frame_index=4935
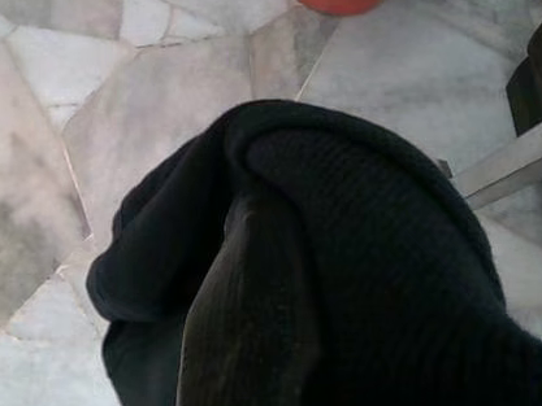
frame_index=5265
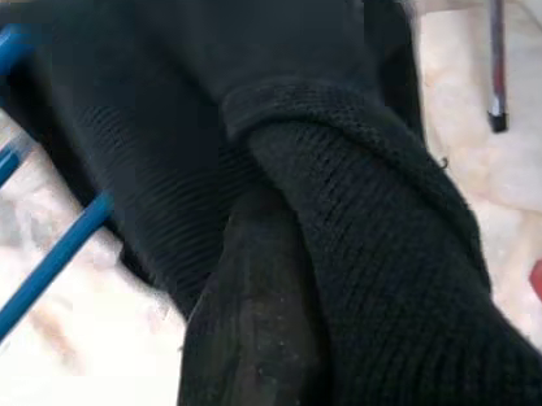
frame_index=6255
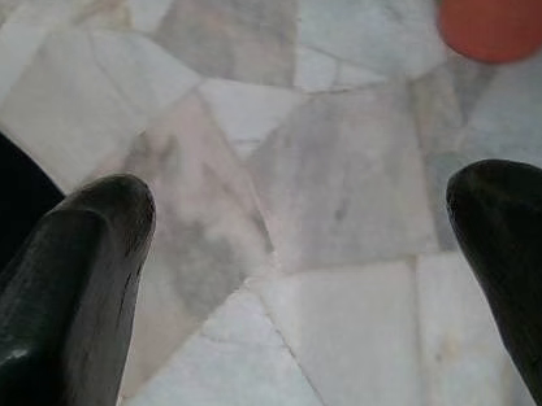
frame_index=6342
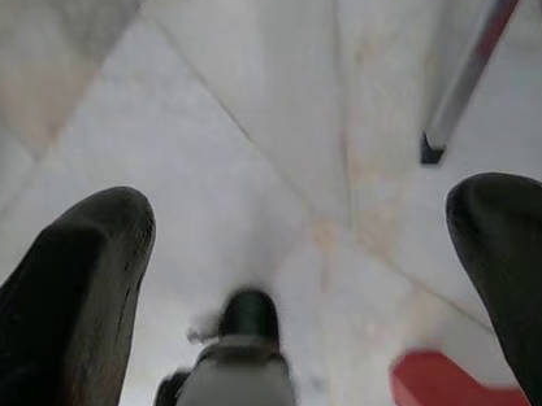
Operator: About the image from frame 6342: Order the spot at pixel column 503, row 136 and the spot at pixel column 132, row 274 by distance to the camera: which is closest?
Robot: the spot at pixel column 132, row 274
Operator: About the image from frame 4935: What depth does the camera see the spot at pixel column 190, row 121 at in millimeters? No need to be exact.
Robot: 765 mm
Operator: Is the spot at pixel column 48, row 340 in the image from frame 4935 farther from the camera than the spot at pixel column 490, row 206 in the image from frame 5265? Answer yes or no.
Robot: no
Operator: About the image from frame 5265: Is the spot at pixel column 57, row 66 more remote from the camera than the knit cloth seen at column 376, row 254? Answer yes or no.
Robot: yes
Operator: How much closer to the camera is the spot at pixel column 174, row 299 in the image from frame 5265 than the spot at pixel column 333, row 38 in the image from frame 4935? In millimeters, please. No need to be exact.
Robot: 757 mm
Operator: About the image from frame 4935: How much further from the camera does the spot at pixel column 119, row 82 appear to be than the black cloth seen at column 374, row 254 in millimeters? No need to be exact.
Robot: 700 mm
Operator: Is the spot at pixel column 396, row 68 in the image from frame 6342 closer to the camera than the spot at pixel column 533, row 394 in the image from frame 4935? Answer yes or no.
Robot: no
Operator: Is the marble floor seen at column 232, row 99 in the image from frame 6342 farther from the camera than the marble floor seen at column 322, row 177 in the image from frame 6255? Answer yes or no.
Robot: no
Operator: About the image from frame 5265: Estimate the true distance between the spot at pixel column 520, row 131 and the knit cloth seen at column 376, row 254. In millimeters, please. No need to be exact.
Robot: 969 mm
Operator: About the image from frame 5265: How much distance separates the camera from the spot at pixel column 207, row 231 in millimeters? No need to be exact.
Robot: 94 mm
